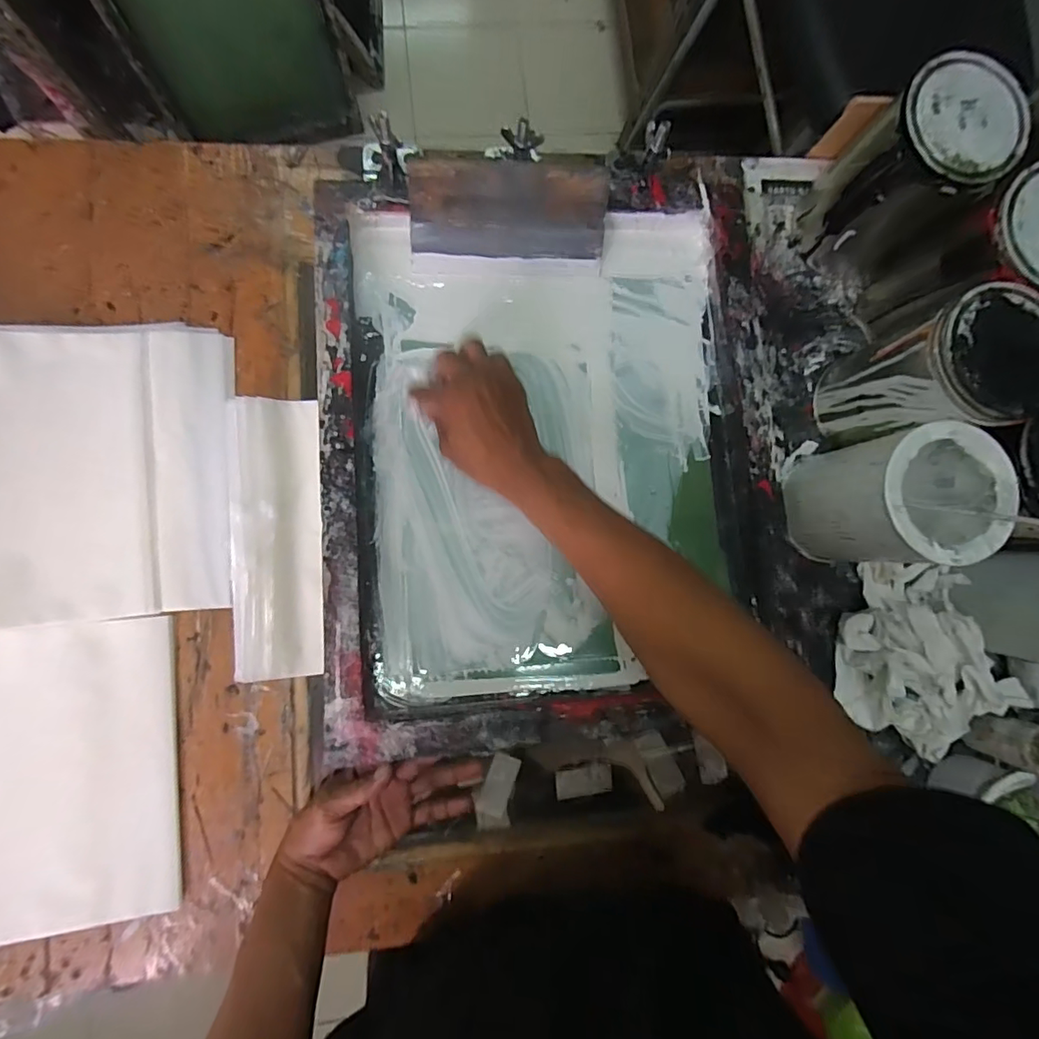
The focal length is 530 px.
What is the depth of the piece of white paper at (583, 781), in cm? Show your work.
Edges: (555, 785), (612, 777)
Physical size ≈ 5.5 cm
Size in the image = √((612 - 555)² + (785 - 777)²) = 58 px
Distance = focal length · physical size / size in the image = 530 · 5.5 / 58 = 50.3 cm
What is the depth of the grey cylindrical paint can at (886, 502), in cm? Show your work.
Edges: (782, 493), (1020, 493)
Physical size ≈ 21.1 cm
Size in the image = 1020 - 782 = 238 px
Distance = focal length · physical size / size in the image = 530 · 21.1 / 238 = 47.0 cm
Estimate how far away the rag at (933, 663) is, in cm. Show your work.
Edges: (859, 564), (958, 740)
Physical size ≈ 19.5 cm
Size in the image = √((958 - 859)² + (740 - 564)²) = 202 px
Distance = focal length · physical size / size in the image = 530 · 19.5 / 202 = 51.2 cm
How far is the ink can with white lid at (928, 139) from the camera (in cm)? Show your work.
Edges: (992, 55), (811, 253)
Physical size ≈ 24.8 cm
Size in the image = √((992 - 811)² + (253 - 55)²) = 268 px
Distance = focal length · physical size / size in the image = 530 · 24.8 / 268 = 49.0 cm
